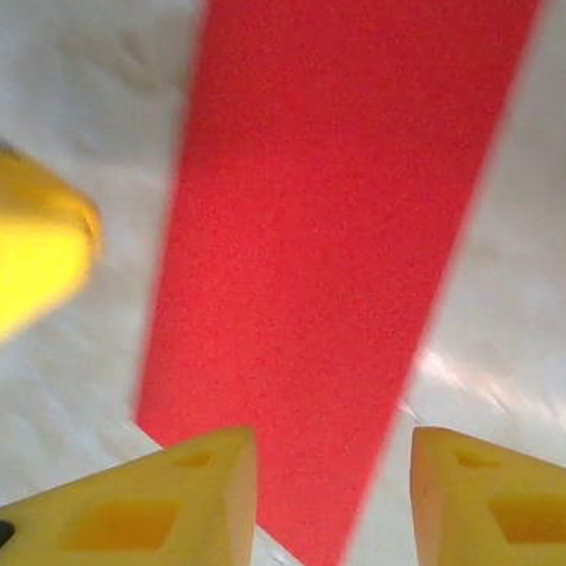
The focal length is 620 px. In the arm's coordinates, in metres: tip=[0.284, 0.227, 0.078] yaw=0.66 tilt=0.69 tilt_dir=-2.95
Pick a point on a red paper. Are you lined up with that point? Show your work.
Red paper: pixel (370, 14)
Spot straight below the gripper: (500, 336)
Error right in the image ~ -0.034 m
Error up in the image ~ 0.077 m
Image right, in the arm's axes = (cos(yaw), sin(yaw)) = (cos(0.66), sin(0.66)) = (0.790, 0.613)
Image up, in the arm's axes = (-sin(yaw), cos(yaw)) = (-0.613, 0.790)
Move = error right * image right + error up * image up = -0.034 * (0.790, 0.613) + 0.077 * (-0.613, 0.790) = (-0.074, 0.040) m
New position = tip + move = (0.284, 0.227) + (-0.074, 0.040) = (0.210, 0.267) m
Distance to move = sqrt((-0.074)**2 + 0.040**2) = 0.084 m
Lined up (within 0.02 m)? 0.084 >= 0.02, so no
